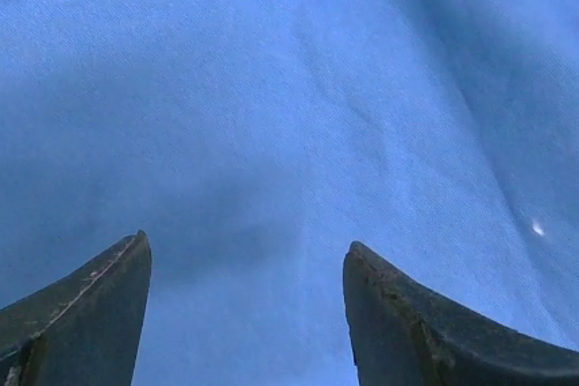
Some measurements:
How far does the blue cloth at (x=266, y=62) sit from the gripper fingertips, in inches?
3.0 inches.
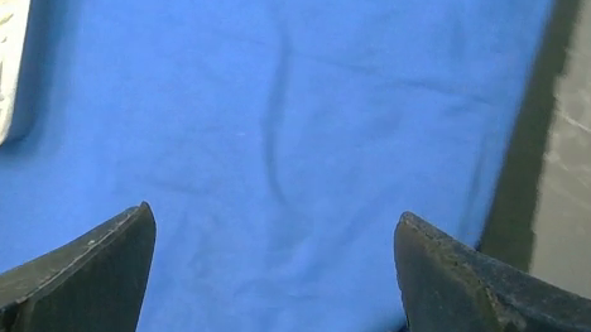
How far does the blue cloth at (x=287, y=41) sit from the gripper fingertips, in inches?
10.5 inches.
